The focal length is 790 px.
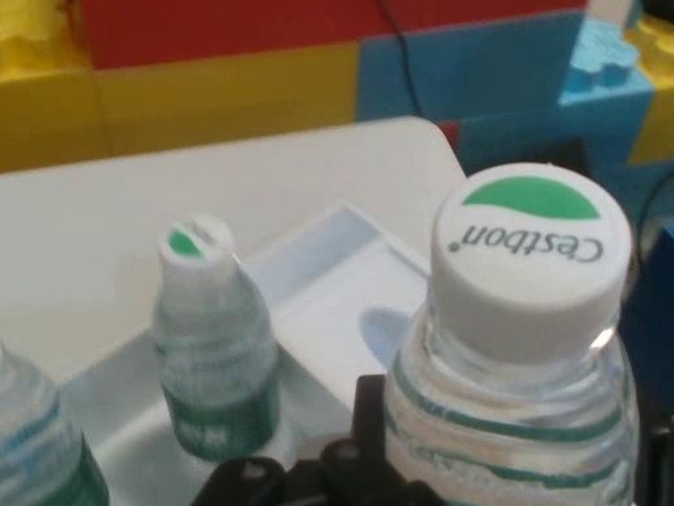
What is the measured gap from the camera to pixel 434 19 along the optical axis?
0.945 m

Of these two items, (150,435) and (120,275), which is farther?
(120,275)

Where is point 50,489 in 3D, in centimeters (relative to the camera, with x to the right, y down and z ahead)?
(-12.8, 10.6, 35.6)

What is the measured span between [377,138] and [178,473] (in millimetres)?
337

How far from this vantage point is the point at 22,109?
88.9 centimetres

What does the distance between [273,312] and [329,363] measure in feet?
0.155

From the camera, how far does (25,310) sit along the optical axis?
551 mm

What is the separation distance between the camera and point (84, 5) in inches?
32.33

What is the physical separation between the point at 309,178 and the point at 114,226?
0.157m

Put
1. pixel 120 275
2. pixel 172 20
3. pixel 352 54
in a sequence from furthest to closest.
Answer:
pixel 352 54
pixel 172 20
pixel 120 275

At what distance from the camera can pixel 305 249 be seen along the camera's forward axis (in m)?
0.513

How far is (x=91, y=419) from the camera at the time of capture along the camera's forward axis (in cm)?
45.7

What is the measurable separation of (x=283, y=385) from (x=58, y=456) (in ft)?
0.489

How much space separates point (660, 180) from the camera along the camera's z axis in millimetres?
1312

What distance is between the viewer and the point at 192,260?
333 millimetres

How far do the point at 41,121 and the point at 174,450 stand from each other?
55.4cm

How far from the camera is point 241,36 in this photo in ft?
2.917

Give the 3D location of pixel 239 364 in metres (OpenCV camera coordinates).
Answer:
(-0.046, 0.053, 0.377)

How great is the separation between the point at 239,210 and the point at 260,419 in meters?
0.240

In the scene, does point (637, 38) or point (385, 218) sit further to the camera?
point (637, 38)

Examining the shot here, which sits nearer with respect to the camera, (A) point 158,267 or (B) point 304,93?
(A) point 158,267

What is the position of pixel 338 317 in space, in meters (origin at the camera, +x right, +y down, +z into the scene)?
(0.001, 0.037, 0.459)

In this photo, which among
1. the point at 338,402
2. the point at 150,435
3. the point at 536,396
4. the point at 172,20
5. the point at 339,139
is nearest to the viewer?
the point at 536,396
